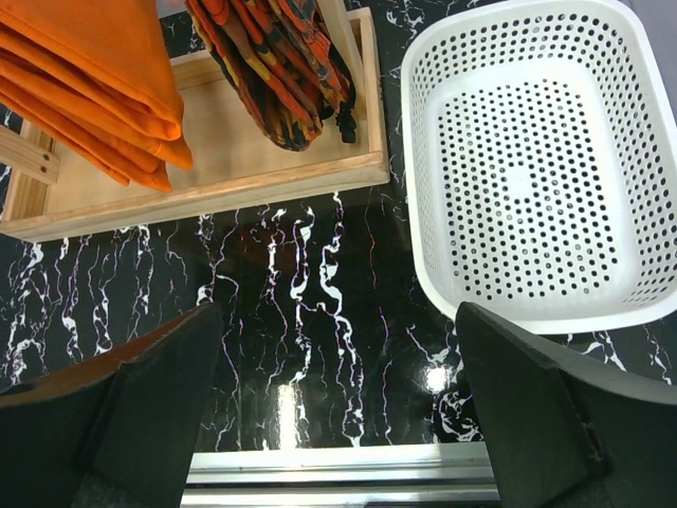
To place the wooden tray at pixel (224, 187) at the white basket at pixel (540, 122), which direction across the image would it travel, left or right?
right

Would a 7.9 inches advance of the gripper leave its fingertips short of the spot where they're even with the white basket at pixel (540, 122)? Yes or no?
yes

